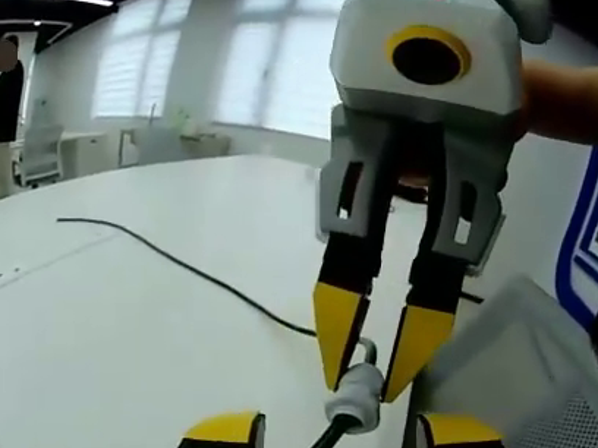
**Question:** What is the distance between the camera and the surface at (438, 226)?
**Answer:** Roughly 12.3 cm.

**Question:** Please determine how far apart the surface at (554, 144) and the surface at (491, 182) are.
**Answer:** About 245.6 cm apart.

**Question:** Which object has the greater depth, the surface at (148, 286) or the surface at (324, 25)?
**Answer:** The surface at (324, 25), by depth.

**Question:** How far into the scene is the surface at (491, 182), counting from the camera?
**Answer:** Maybe 11.8 cm.

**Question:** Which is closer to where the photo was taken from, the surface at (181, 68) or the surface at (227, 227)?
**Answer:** The surface at (227, 227) is nearer.

